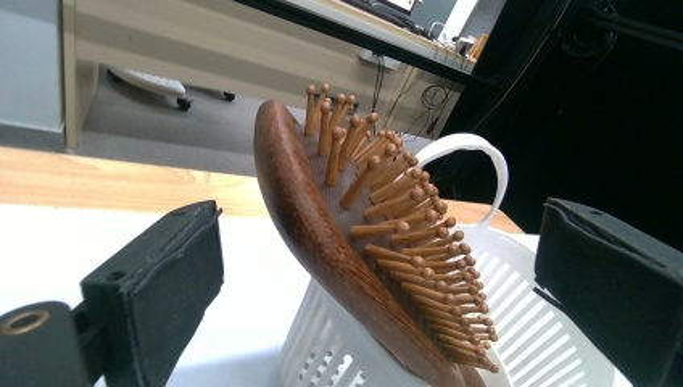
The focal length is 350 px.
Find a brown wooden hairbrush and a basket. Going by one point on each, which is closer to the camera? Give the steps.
Brown wooden hairbrush: at (356, 208), depth ≈ 8.0 cm
Basket: at (332, 355), depth ≈ 14.6 cm
Compare the depths: 8.0 < 14.6
Closer to the camera: brown wooden hairbrush
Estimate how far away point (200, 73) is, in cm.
121.5
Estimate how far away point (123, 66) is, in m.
1.118
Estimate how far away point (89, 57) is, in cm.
107.1
